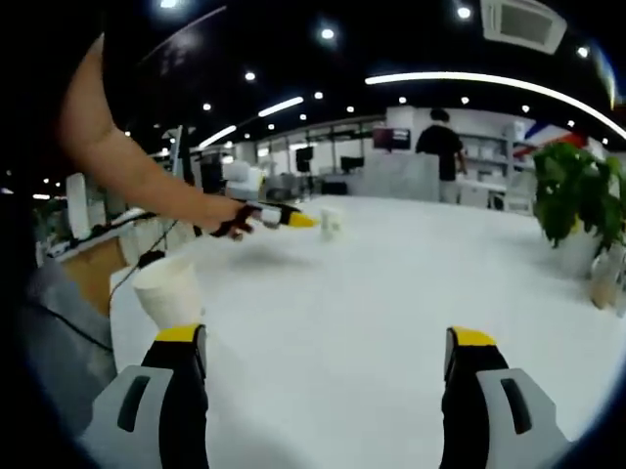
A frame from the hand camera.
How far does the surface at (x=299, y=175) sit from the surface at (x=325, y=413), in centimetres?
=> 599.0 cm
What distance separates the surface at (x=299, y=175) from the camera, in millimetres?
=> 5753 mm
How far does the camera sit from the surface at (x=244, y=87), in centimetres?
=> 305.0 cm
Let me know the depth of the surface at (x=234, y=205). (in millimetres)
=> 341 mm
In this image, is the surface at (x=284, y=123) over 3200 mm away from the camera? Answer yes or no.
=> yes
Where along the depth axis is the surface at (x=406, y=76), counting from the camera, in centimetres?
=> 248.0 cm
